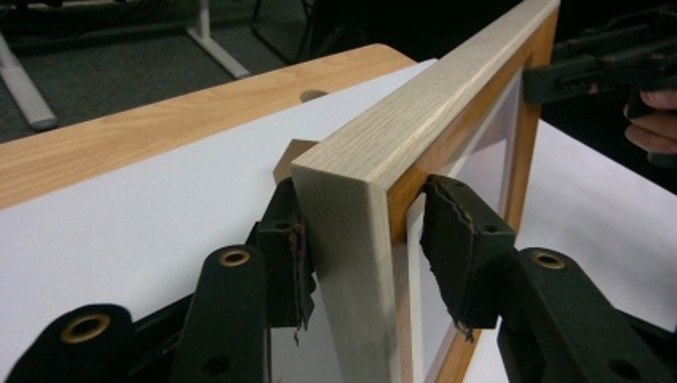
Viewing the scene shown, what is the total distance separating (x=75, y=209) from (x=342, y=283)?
251 millimetres

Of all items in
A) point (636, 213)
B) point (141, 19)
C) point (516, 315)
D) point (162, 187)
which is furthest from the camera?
point (141, 19)

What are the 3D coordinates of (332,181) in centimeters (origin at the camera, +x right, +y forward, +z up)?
(-0.1, 8.0, 0.2)

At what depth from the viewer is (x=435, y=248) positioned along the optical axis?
0.303 ft

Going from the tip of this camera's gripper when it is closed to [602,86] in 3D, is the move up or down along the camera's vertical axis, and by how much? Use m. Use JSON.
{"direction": "up", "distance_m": 0.072}

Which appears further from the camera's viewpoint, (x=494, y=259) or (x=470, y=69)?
(x=470, y=69)

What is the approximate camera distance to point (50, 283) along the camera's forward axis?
214 millimetres

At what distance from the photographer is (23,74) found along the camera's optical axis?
3.882 feet

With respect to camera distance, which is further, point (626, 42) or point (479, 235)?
point (626, 42)

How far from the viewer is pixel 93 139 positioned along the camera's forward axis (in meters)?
0.33

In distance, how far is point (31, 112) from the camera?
1.07 meters

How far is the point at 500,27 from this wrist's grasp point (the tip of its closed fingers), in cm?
16.1

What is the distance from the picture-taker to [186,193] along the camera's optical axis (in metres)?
0.28

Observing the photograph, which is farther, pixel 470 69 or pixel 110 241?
pixel 110 241

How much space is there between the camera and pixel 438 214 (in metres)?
0.09

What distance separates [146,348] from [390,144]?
0.07 meters

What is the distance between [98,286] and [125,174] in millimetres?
101

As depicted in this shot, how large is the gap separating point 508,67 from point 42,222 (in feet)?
1.03

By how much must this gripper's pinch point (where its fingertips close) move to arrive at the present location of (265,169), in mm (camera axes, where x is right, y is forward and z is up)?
(-77, 212, 26)

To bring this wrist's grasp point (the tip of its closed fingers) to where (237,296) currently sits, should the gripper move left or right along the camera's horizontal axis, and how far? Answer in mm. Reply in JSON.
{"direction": "left", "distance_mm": 28}

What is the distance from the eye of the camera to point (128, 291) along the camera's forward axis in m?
0.22

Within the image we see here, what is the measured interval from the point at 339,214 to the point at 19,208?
0.908 ft

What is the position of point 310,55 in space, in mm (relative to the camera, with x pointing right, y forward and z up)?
(-116, 1525, 600)

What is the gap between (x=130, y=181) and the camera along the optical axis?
0.918 feet

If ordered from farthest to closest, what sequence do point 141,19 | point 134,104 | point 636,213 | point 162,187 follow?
point 141,19 > point 134,104 > point 636,213 > point 162,187

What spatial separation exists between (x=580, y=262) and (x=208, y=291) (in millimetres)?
376

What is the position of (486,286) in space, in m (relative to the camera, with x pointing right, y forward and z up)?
(0.033, 0.076, -0.021)
